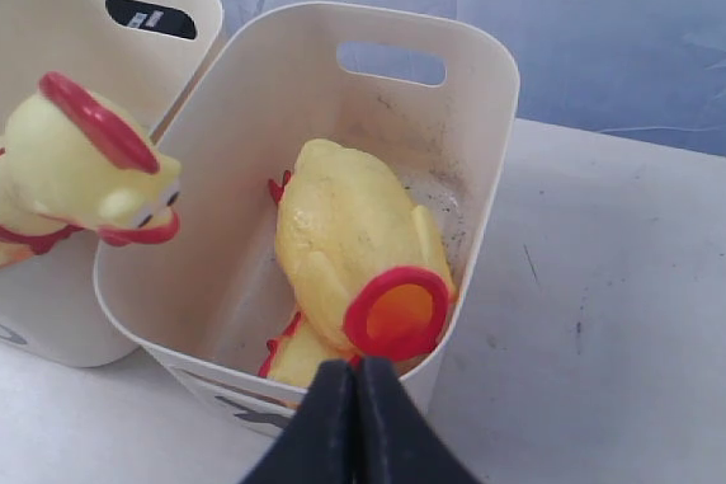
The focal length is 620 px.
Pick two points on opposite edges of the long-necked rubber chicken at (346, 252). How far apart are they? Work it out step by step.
Physical size ≈ 8.4 cm
Edge pixels: (284, 267), (438, 231)
Size in pixels = √((438 − 284)² + (267 − 231)²) = 158 px
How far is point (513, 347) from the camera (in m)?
0.407
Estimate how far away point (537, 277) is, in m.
0.434
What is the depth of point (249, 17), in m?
0.727
